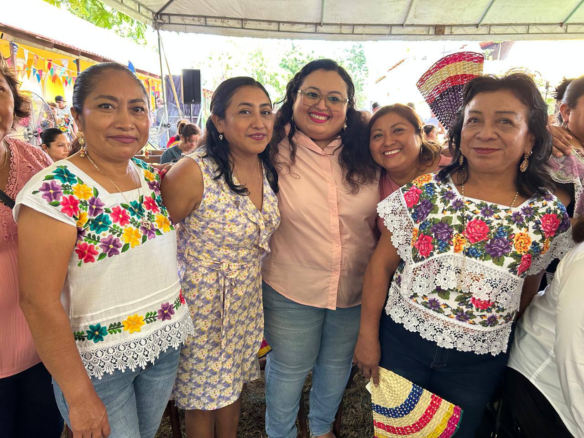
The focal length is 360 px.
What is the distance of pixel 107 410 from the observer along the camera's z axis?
120cm

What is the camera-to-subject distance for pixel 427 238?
4.51 ft

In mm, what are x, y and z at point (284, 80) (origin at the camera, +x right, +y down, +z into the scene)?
(-487, -8441, 22094)

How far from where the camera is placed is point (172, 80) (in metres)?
7.70

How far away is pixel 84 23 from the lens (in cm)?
727

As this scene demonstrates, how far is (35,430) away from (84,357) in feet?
1.86

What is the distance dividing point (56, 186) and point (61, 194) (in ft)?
0.09

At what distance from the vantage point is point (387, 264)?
60.7 inches

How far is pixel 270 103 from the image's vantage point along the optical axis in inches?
66.6

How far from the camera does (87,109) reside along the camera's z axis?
1.18 meters

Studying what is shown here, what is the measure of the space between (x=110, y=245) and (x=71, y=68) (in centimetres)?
785

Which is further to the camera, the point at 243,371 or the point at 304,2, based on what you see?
the point at 304,2

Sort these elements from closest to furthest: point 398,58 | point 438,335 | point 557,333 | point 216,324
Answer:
point 557,333
point 438,335
point 216,324
point 398,58

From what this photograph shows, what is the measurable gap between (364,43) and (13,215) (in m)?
5.19

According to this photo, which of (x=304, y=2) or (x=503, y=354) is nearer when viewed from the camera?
(x=503, y=354)

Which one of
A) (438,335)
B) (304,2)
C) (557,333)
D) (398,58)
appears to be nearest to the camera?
(557,333)

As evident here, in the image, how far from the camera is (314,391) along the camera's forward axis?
80.0 inches

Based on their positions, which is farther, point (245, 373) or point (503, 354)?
point (245, 373)

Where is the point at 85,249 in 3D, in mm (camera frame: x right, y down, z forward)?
(-619, 92, 1087)

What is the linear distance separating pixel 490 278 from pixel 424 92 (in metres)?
1.02

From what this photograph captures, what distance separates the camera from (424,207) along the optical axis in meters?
1.41

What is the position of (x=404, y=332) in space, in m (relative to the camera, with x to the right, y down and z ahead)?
(0.45, 0.46, 1.47)

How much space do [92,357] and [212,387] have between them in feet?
2.14
